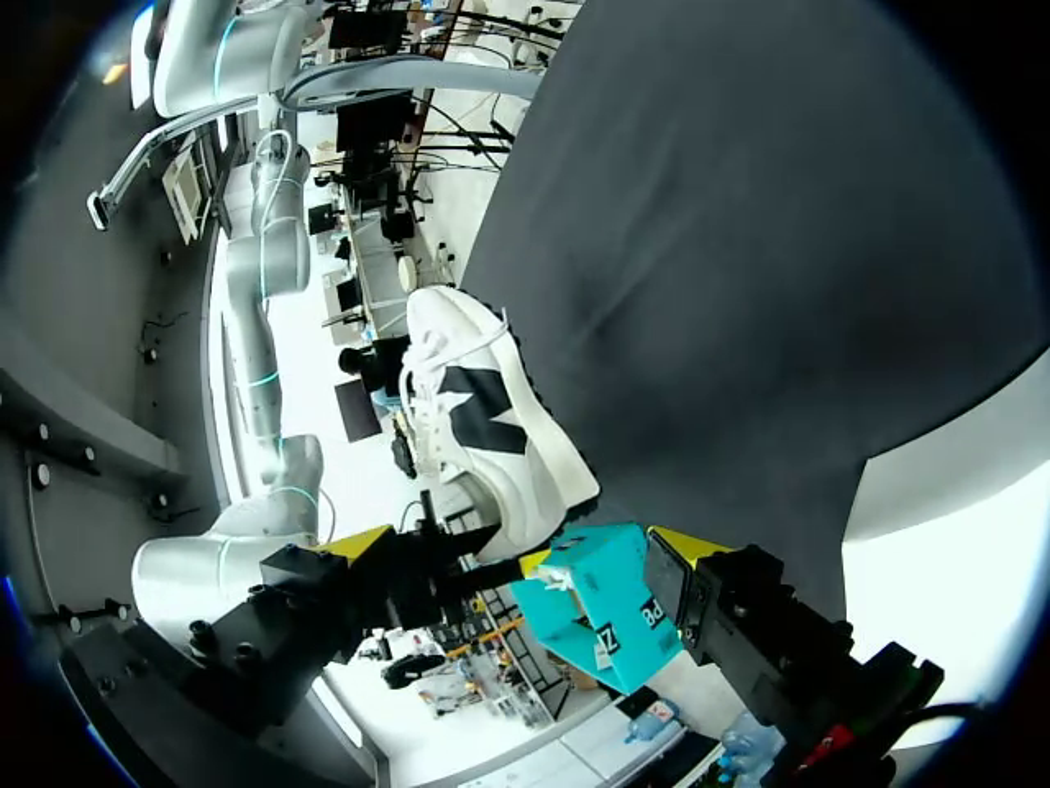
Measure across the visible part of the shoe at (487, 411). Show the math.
Actual size ≈ 12.1 cm
Edge pixels: (417, 452), (531, 387)
Apparent size = √((531 − 417)² + (452 − 387)²) = 131 px
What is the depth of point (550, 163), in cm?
45.2
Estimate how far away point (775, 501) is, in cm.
30.8
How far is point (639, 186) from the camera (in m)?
0.346
